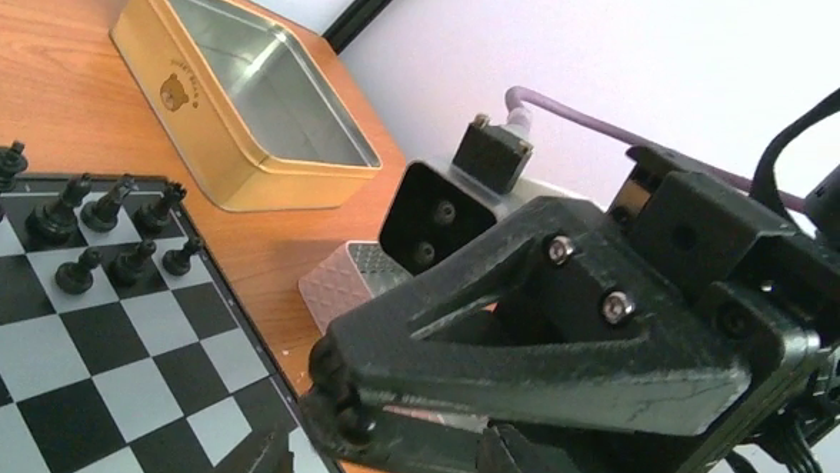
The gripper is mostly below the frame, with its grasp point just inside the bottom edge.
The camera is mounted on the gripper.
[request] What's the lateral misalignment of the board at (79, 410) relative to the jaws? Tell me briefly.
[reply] Best guess: 4.8 in to the left.
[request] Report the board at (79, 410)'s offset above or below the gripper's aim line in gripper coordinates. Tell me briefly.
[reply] It's 3.0 in down in the gripper's frame.
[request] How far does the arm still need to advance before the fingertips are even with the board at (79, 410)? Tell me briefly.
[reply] 4.0 in.
